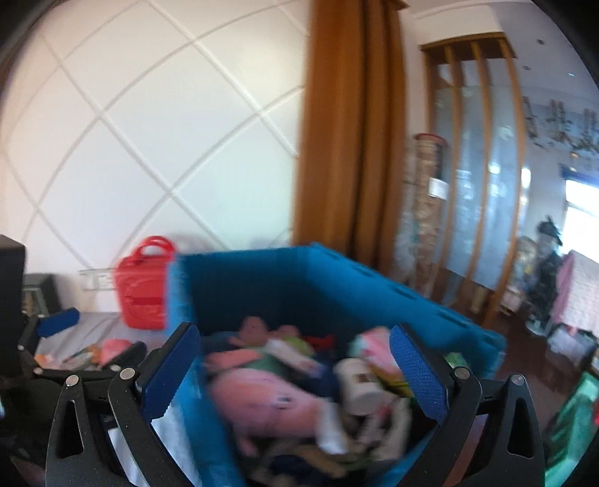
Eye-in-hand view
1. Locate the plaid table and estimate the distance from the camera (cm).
The camera can't see the plaid table from here.
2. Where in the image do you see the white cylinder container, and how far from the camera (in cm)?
column 359, row 381, 23.9 centimeters
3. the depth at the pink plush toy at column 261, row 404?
18.7 centimeters
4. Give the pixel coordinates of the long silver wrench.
No long silver wrench in view, so I can't say.
